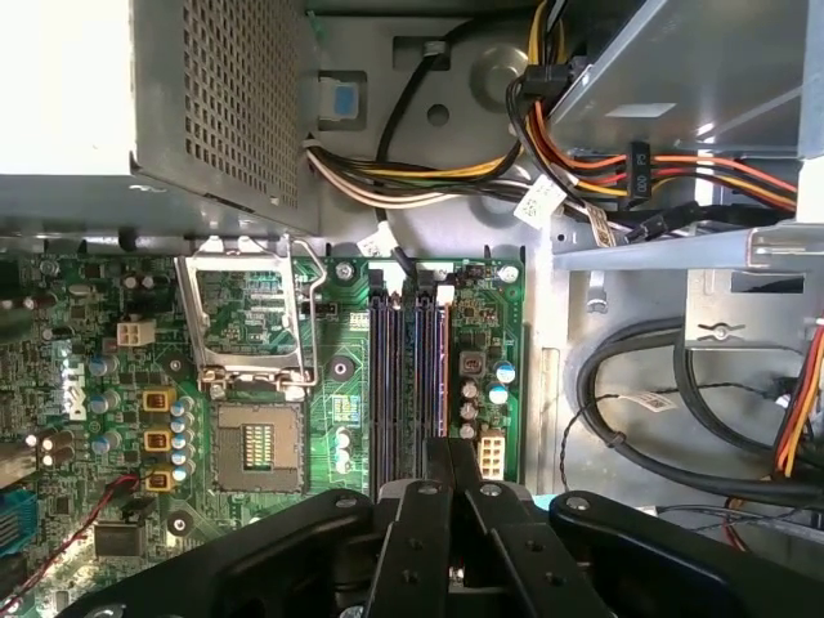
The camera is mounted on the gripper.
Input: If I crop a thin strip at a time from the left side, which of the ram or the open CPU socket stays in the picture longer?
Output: The ram.
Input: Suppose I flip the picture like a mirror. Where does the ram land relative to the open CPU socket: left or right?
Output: Left.
